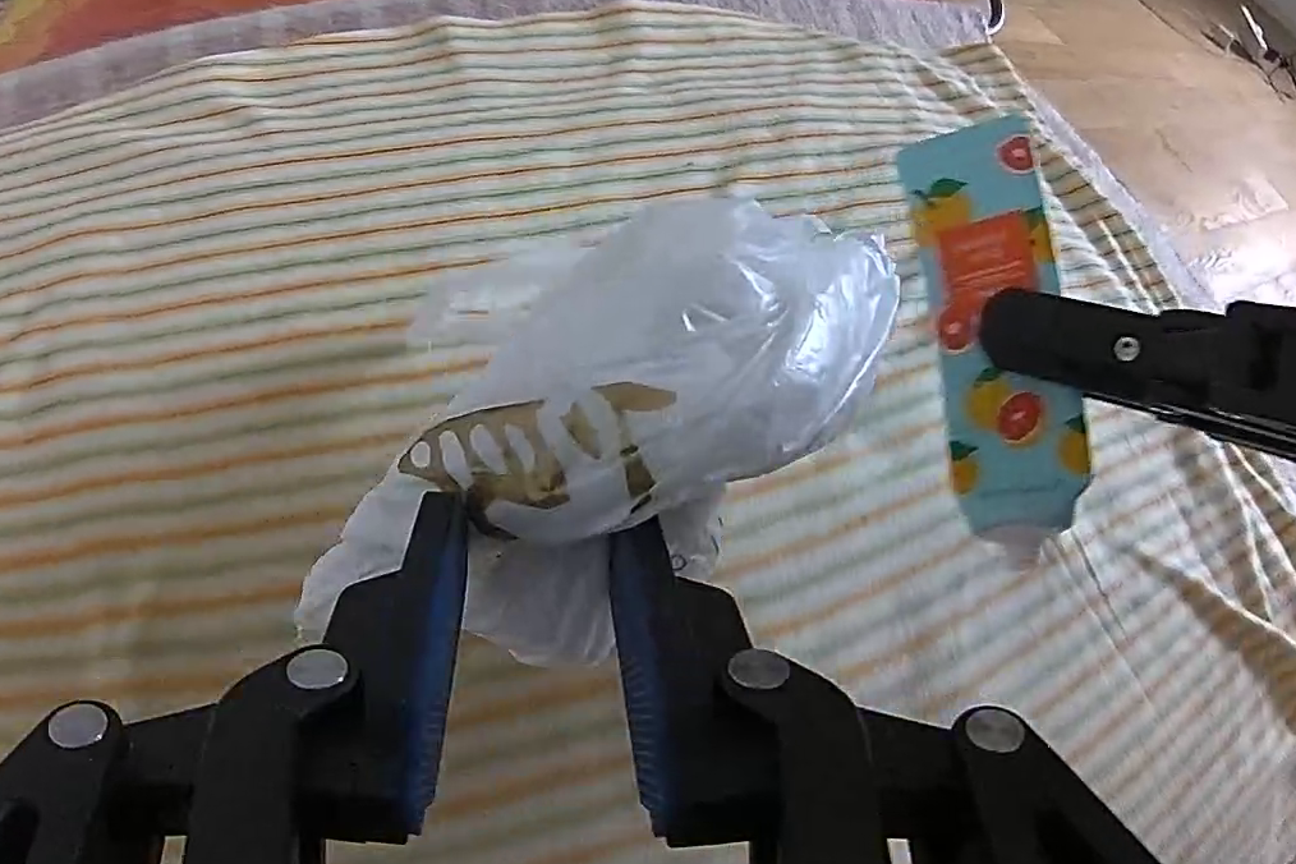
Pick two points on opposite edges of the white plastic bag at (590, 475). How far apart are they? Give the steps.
Actual size: about 8.4 cm
Edges: (516, 655), (706, 200)
Apparent size = sqrt((706 - 516)^2 + (655 - 200)^2) = 493 px
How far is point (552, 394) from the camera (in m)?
0.11
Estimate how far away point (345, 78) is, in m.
0.28
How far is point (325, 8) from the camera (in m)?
0.31
